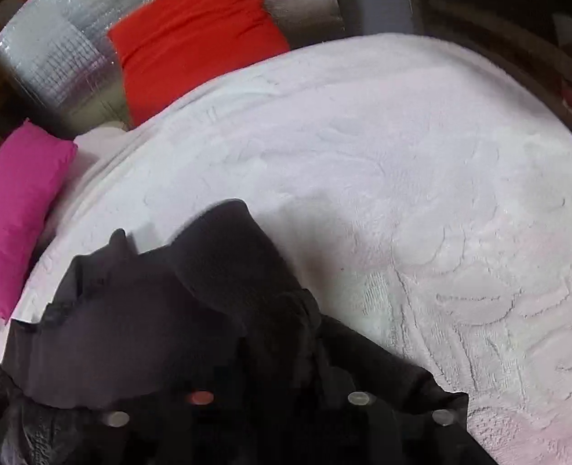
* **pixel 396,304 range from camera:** 14.3 centimetres
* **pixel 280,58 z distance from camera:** 40.5 centimetres
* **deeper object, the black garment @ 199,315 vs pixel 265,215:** pixel 265,215
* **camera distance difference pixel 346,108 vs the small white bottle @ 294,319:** not in view
